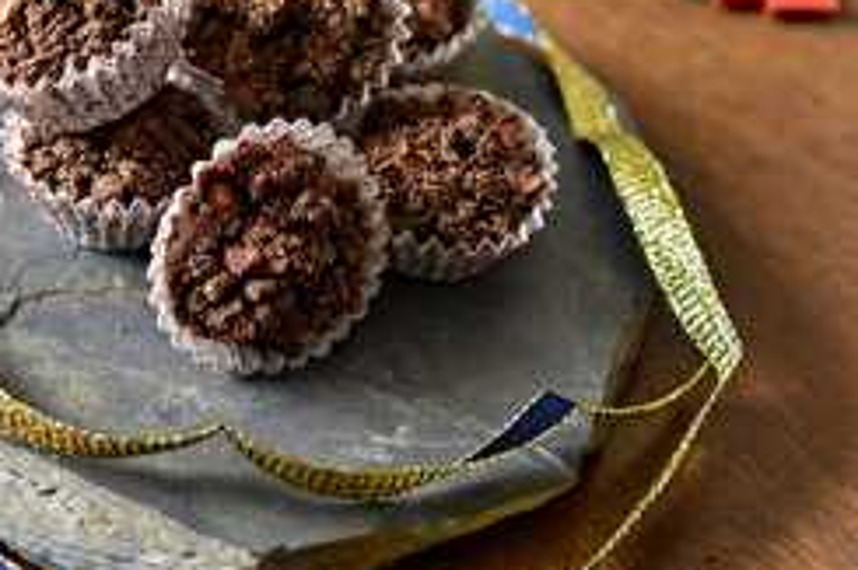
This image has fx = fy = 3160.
Does the width of the white paper candy cup at <183, 211> exceed 2 cm?
Yes.
How much distance separates the camera from the chocolate truffle at <271, 250>? Roughly is fine.
About 46 cm from the camera.
What distance is the white paper candy cup at <183, 211> from the camera at? Roughly is fine.
Looks like 47 cm.
Quick one: is the chocolate truffle at <271, 250> under 2 cm wide?
No.
Checking: how far is the slate serving plate from my camera right now? Roughly is fine.
Its depth is about 47 cm.
